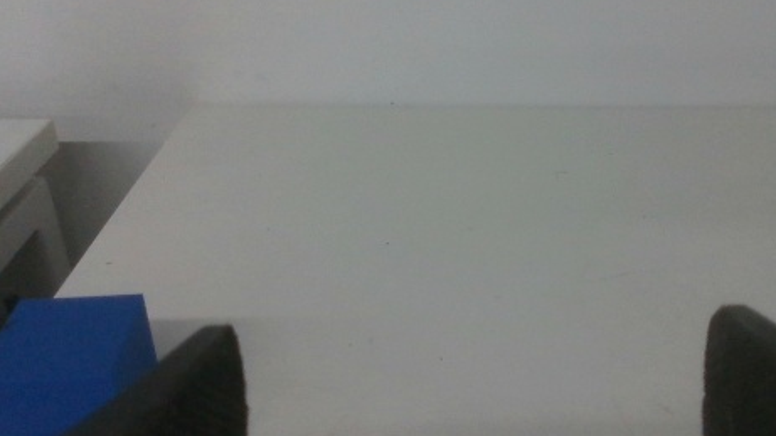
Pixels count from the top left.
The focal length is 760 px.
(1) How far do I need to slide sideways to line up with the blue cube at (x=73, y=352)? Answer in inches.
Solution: Left 6.1 in
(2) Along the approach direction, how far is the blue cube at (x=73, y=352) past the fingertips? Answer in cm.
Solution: 15.7 cm
